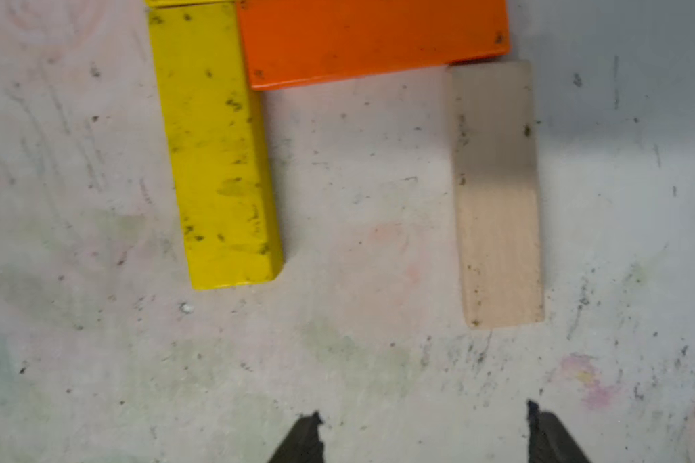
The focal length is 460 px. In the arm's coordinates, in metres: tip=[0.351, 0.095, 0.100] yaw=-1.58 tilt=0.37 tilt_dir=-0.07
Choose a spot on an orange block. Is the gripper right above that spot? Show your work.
Orange block: pixel (343, 30)
Where the gripper would land: (410, 290)
Gap right in the picture ≈ -0.023 m
Gap up in the picture ≈ 0.089 m
Picture right, in the arm's axes = (cos(yaw), sin(yaw)) = (cos(-1.58), sin(-1.58)) = (-0.009, -1.000)
Picture up, in the arm's axes = (-sin(yaw), cos(yaw)) = (1.000, -0.009)
Move = gap right · picture right + gap up · picture up = -0.023 · (-0.009, -1.000) + 0.089 · (1.000, -0.009) = (0.089, 0.022) m
Target = tip + move = (0.351, 0.095) + (0.089, 0.022) = (0.440, 0.117) m
Length of the move = √(0.089² + 0.022²) = 0.092 m
Lined up (within 0.02 m)? 0.092 ≥ 0.02, so no
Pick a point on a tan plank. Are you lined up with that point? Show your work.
Tan plank: pixel (487, 89)
Where the gripper would land: (410, 290)
Gap right in the picture ≈ 0.026 m
Gap up in the picture ≈ 0.071 m
Picture right, in the arm's axes = (cos(yaw), sin(yaw)) = (cos(-1.58), sin(-1.58)) = (-0.009, -1.000)
Picture up, in the arm's axes = (-sin(yaw), cos(yaw)) = (1.000, -0.009)
Move = gap right · picture right + gap up · picture up = 0.026 · (-0.009, -1.000) + 0.071 · (1.000, -0.009) = (0.071, -0.027) m
Target = tip + move = (0.351, 0.095) + (0.071, -0.027) = (0.422, 0.068) m
Length of the move = √(0.071² + (-0.027)²) = 0.076 m
Lined up (within 0.02 m)? 0.076 ≥ 0.02, so no
